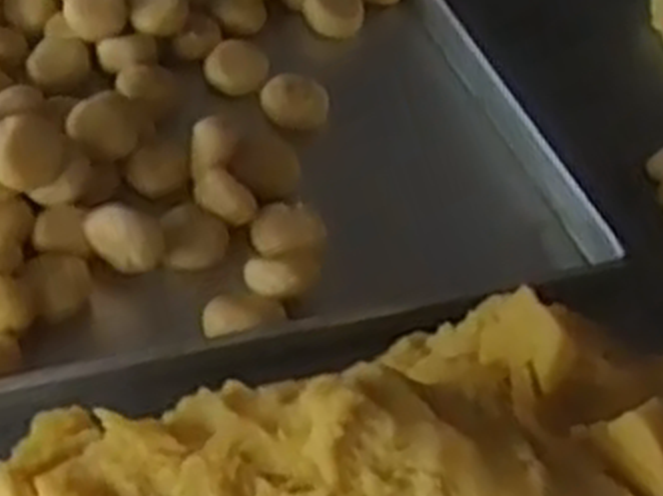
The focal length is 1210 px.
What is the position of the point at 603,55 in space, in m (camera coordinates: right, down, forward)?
(0.182, -0.131, 0.842)

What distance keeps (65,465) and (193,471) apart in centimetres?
5.5

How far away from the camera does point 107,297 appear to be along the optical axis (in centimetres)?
67.0

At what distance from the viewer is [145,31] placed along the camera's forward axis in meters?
0.78

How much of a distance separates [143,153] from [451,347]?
22.9 cm

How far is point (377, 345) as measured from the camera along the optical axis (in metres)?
0.63

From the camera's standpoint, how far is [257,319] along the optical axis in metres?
0.62

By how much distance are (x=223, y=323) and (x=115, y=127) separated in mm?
150

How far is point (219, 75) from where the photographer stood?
780 millimetres

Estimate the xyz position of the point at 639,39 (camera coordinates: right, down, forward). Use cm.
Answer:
(21.0, -14.5, 86.2)

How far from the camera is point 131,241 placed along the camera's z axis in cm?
63.4

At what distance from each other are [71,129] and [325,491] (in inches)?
11.78

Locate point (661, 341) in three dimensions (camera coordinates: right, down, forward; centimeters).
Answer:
(16.7, 4.7, 64.8)

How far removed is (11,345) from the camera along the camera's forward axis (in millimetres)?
591

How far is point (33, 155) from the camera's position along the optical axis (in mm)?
643

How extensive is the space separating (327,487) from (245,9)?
0.43 meters

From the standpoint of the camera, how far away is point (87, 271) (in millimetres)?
642
